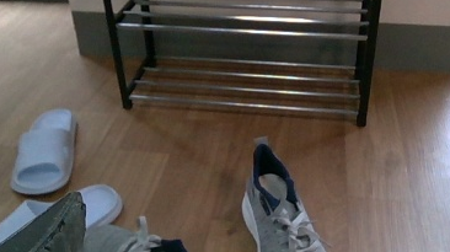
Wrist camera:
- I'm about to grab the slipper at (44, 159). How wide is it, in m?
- The real-world width of the slipper at (44, 159) is close to 0.094 m.
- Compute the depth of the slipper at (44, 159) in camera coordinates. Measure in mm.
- The slipper at (44, 159) sits 831 mm from the camera.
